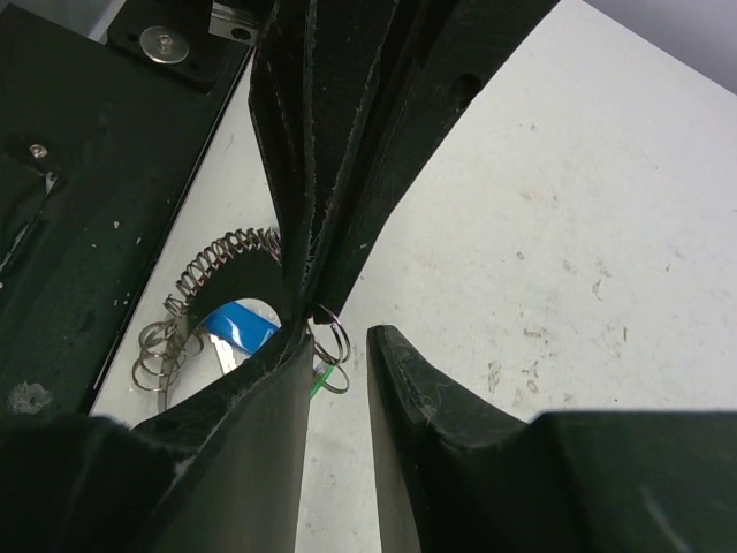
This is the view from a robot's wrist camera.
What's the extra depth of the surface at x=688, y=267 beyond the surface at x=443, y=292 (centimeters)? Digits only. -> 12.3
Which is nearer in depth, the surface at x=85, y=393 or the surface at x=417, y=68? -> surface at x=417, y=68
Is the distance from the camera to the surface at x=235, y=180 smaller than the distance from the camera to the surface at x=339, y=225? Reply YES or NO. -> NO
Camera-to-surface at x=150, y=256 range (centimeters)? Digits only. -> 27.4
Estimate the real-world distance between the surface at x=417, y=68 and the surface at x=443, y=292. Report lengths in centimeters. Digits only. -> 24.4
